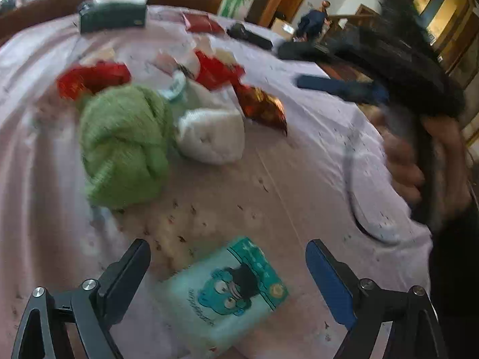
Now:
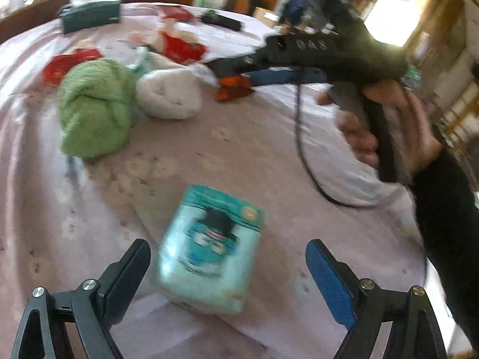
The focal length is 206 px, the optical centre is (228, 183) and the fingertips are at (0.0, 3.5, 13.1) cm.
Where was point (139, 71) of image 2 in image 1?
[176, 101]
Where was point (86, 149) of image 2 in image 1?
[116, 201]
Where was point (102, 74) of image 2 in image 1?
[139, 111]
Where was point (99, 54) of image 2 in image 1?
[126, 71]
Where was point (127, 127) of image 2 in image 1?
[163, 174]
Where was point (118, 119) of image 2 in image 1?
[155, 168]
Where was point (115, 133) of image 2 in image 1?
[150, 183]
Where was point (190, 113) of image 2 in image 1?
[233, 160]
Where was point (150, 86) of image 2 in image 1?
[196, 131]
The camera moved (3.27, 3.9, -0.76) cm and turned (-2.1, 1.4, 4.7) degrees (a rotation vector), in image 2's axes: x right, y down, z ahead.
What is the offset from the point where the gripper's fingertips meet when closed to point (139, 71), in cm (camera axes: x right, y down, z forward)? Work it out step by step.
Match in image 1: (176, 101)
Lens distortion: too large to triangulate
Depth by eye ~ 15.7 cm
Right of the camera ~ -8.3 cm
Down from the camera ~ -10.4 cm
Offset = (right, down, depth) - fingertips = (-8.3, -10.4, 15.7) - (0.0, 3.5, 13.1) = (-8.3, -13.9, 2.6) cm
Between the fingers? no
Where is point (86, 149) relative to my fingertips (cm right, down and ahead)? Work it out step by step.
Match in image 1: (116, 201)
Lens distortion: too large to triangulate
Depth by eye ~ 12.9 cm
Right of the camera ~ -11.0 cm
Down from the camera ~ -2.6 cm
Offset = (right, down, depth) - fingertips = (-11.0, -2.6, 12.9) - (0.0, 3.5, 13.1) = (-11.0, -6.1, -0.2) cm
Between the fingers? no
